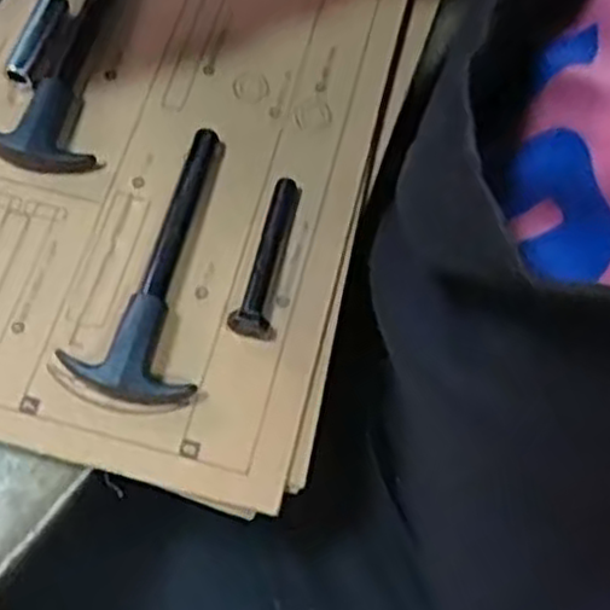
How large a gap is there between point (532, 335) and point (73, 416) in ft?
0.65

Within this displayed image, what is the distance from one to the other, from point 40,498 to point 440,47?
29.5cm

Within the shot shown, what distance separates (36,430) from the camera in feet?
1.12

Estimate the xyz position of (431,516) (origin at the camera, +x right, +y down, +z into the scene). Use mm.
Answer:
(50, 84, 350)

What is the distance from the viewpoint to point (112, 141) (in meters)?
0.40

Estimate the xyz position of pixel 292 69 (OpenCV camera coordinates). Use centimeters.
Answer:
(-0.6, -11.6, 42.1)

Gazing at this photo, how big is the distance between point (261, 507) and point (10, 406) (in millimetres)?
109

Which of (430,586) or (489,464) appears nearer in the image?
(489,464)

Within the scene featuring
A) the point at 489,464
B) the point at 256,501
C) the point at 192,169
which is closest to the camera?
the point at 489,464

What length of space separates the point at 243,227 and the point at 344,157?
0.06 m

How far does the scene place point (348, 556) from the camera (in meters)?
0.39

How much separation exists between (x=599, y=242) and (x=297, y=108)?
0.22m

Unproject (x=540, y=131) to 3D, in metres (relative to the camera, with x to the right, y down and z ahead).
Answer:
(0.067, -0.050, 0.247)

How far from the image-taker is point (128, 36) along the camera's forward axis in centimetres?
42.7

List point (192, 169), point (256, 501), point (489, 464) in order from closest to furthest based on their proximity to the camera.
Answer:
point (489, 464) < point (256, 501) < point (192, 169)

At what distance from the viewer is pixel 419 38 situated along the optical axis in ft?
1.46

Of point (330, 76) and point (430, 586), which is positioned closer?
point (430, 586)

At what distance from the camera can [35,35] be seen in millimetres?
412

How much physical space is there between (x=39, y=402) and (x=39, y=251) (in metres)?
0.07

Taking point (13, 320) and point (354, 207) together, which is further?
point (354, 207)

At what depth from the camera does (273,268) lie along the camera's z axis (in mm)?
378

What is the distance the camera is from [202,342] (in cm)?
36.3

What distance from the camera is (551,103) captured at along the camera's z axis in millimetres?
245
